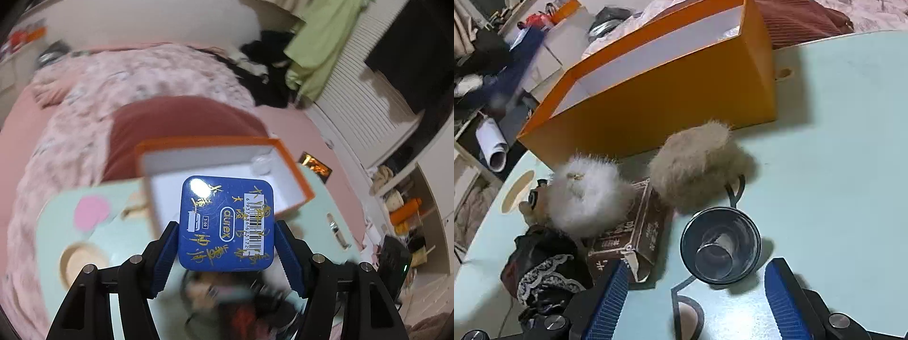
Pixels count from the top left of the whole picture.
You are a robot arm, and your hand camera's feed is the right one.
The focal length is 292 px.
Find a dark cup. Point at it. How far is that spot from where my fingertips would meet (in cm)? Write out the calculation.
Where the fingertips would meet: at (699, 272), depth: about 12.9 cm
Dark cup: at (720, 247), depth: about 12.7 cm
Forward = object depth - fingertip depth = 12.7 - 12.9 = -0.2 cm
Right of the fingertips: about 0.9 cm
Down from the fingertips: about -1.2 cm
Straight-line distance = sqrt(forward^2 + right^2 + down^2) = sqrt((-0.2)^2 + 0.9^2 + (-1.2)^2) = 1.5 cm
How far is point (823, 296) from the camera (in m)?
0.10
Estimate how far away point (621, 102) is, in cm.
19.3
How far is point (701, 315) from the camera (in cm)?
11.9
